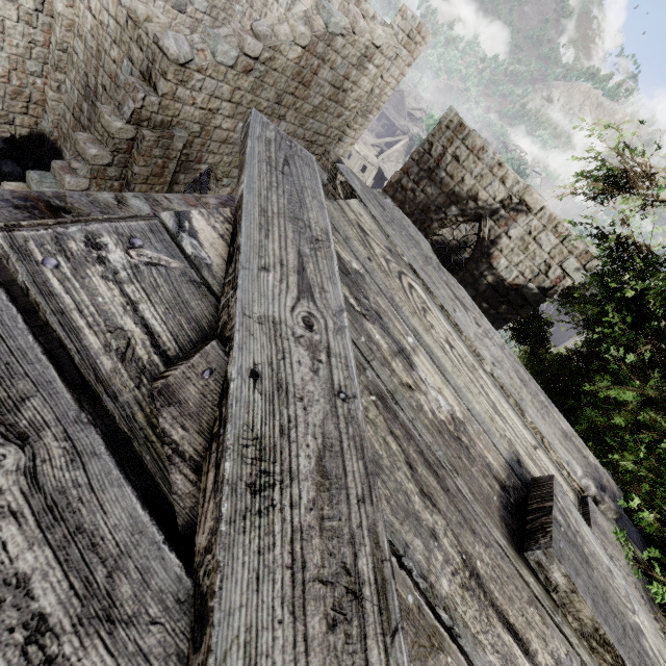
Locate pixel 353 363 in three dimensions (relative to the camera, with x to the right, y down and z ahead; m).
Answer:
(0.09, 0.14, 1.48)

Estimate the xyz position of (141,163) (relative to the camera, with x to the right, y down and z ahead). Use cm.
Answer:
(-591, -520, 1024)

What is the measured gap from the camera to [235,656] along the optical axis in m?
0.71

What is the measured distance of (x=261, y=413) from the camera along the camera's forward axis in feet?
3.52

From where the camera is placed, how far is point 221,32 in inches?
381

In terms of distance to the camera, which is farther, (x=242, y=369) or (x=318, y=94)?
(x=318, y=94)

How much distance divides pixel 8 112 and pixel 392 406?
17069 millimetres

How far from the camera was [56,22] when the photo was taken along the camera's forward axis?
10367 millimetres

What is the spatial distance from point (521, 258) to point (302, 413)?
1060 cm

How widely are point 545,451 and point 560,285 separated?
8679mm

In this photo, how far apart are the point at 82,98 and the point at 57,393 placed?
15.3m

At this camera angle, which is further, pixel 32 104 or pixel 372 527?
pixel 32 104

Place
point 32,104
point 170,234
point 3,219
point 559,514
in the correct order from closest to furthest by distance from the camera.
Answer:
1. point 170,234
2. point 3,219
3. point 559,514
4. point 32,104

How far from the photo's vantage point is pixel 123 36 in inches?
373

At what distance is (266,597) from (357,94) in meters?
17.8

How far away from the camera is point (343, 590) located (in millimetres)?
922

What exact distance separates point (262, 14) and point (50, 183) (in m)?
14.8

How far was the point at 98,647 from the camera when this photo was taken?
2.26 feet

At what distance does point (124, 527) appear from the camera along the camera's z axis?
2.67 feet

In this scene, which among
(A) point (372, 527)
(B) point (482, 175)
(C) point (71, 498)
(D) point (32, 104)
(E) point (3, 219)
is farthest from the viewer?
(D) point (32, 104)

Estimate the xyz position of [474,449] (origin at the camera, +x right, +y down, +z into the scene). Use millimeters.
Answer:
(869, 715, 2053)

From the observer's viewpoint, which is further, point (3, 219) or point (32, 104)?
point (32, 104)

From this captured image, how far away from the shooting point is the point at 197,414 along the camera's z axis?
1033mm
